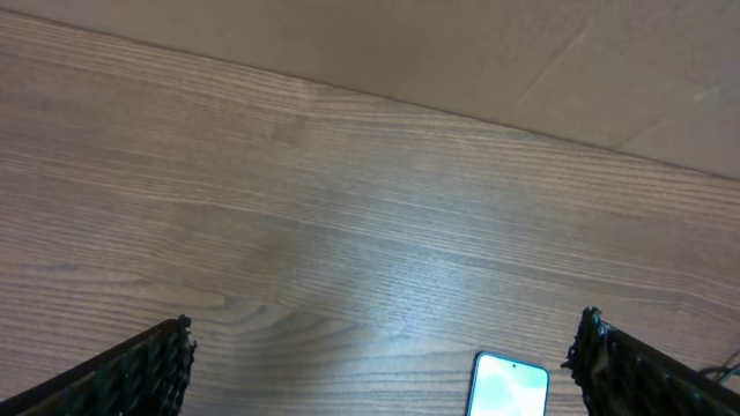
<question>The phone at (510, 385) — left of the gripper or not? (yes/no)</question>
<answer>no</answer>
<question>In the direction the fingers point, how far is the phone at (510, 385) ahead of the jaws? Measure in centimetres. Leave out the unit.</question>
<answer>18.6</answer>
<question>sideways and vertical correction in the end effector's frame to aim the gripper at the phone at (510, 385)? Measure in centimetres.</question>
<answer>right by 13.9 and down by 24.9</answer>
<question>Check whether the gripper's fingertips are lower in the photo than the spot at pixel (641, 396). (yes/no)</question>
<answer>no</answer>
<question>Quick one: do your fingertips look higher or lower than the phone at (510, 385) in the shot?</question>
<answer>higher</answer>
